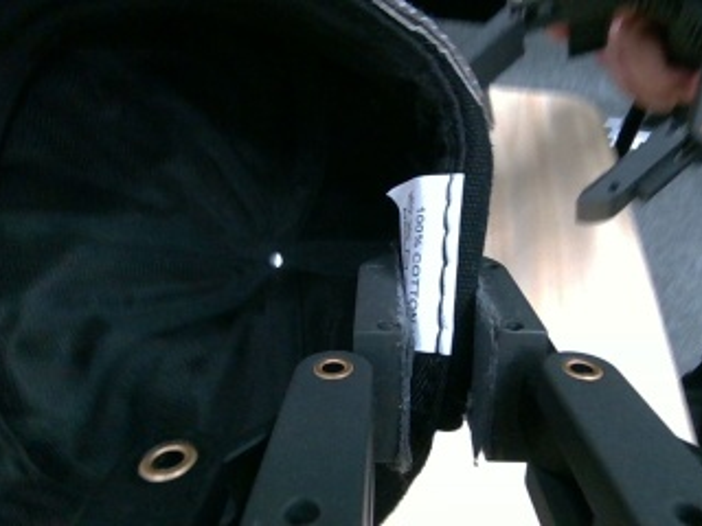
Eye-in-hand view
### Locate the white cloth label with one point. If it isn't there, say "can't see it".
(428, 257)

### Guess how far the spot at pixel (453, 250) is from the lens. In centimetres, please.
8.6 centimetres

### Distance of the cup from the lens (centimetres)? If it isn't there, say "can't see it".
can't see it

